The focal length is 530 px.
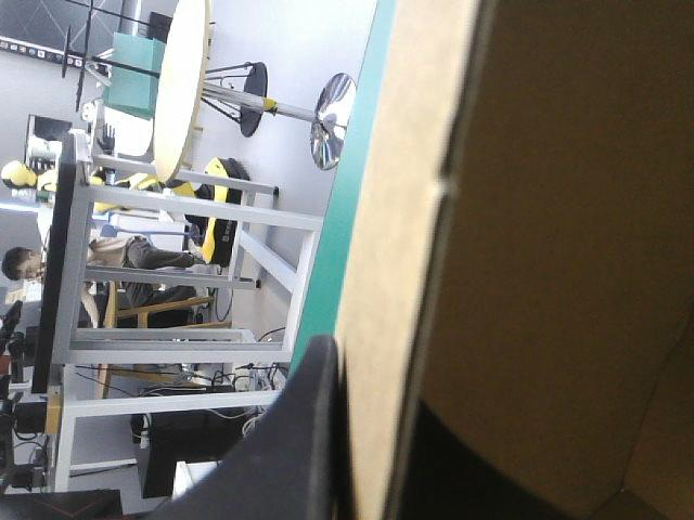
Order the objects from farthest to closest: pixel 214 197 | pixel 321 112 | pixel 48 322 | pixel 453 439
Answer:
pixel 214 197 > pixel 321 112 > pixel 48 322 > pixel 453 439

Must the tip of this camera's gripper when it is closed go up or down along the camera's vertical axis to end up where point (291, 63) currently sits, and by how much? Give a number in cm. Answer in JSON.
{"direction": "up", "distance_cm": 93.0}

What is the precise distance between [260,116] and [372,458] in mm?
3250

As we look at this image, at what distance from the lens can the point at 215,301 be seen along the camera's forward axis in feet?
11.305

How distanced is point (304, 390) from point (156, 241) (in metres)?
3.710

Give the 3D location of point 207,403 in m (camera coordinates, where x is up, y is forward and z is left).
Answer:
(-0.604, 1.910, 0.479)

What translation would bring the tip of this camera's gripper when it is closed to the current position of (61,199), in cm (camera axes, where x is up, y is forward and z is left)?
(13.3, 151.7, 85.2)

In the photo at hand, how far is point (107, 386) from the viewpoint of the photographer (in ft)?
8.223

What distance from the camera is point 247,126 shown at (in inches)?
132.17

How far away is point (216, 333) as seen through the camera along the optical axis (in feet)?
9.052

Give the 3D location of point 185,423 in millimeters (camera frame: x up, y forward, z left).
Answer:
(-720, 2046, 594)

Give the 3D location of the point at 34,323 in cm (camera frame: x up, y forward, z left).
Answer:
(-35.7, 214.8, 122.2)

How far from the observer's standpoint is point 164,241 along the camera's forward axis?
11.832 feet

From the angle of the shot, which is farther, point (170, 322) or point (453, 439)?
point (170, 322)

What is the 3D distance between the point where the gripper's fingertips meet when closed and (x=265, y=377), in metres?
2.209

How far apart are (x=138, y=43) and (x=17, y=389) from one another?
7.501 ft

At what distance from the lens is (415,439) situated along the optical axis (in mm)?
76

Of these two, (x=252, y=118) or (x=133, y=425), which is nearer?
(x=133, y=425)

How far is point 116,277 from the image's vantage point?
265.9cm

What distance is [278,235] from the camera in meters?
2.557

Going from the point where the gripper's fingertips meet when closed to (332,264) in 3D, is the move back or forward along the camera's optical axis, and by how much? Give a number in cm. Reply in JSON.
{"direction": "forward", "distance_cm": 46.6}

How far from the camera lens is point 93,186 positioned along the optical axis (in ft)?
5.538

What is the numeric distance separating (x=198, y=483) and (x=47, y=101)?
5.315 m

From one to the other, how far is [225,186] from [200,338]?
2.856 ft

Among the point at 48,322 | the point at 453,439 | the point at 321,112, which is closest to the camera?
the point at 453,439

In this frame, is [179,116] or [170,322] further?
[170,322]

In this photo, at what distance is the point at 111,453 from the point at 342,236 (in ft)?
7.695
